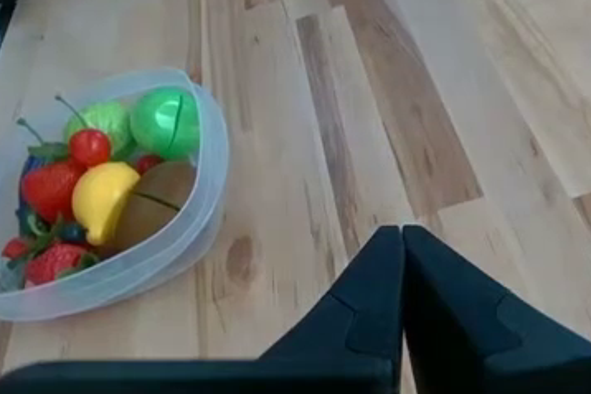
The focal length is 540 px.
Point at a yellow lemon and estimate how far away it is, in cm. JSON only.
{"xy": [108, 180], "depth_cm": 32.8}
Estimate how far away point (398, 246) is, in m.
0.094
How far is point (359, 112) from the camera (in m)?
0.387
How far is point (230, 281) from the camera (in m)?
0.323
